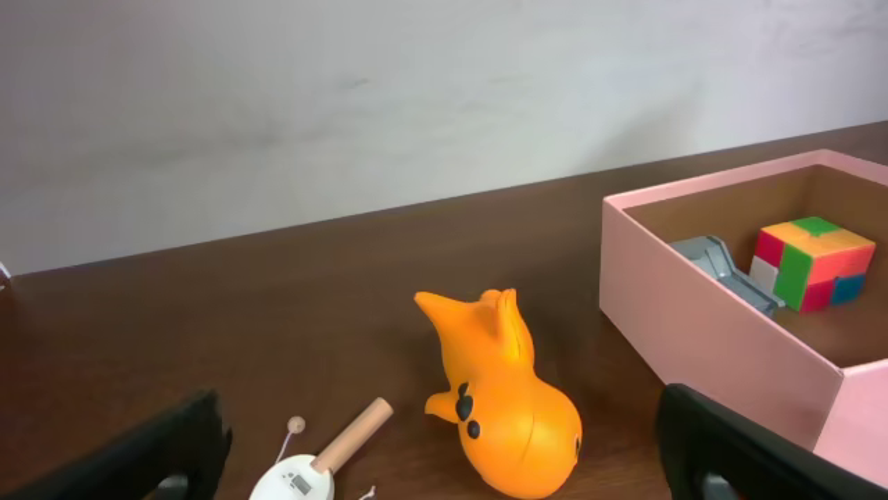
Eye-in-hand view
Someone meant to say 'the right one' of the orange toy and the coloured puzzle cube seen at (812, 257), as the camera sees them, but said 'the left one' by mistake. Which did they intend, the coloured puzzle cube seen at (812, 257) or the orange toy? the coloured puzzle cube
If you trim the photo inward from its right edge, which gets cut off first, the coloured puzzle cube seen at (812, 257) or the orange toy? the coloured puzzle cube
